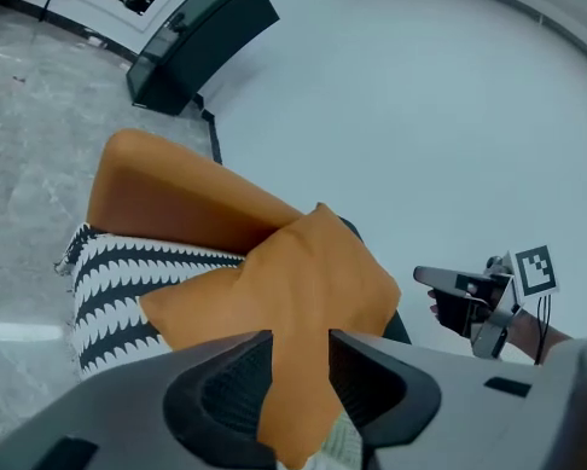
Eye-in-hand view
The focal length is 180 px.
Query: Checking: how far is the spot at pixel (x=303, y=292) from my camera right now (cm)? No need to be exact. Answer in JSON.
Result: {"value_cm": 32}
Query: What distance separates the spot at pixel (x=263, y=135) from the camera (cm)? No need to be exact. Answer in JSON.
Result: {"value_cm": 107}
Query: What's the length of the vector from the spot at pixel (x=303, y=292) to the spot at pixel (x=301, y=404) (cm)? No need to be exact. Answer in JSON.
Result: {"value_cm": 19}
